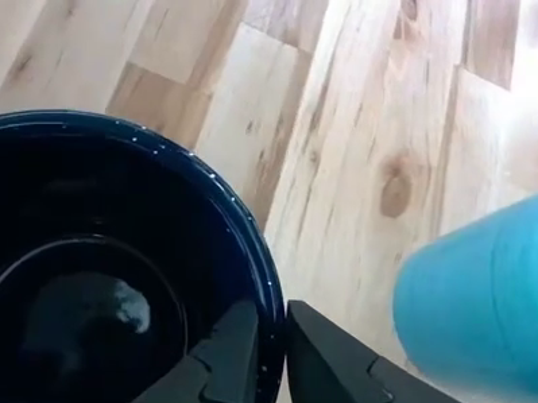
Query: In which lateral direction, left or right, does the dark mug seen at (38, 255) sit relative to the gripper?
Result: left
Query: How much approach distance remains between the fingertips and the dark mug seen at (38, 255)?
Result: about 0.04 m
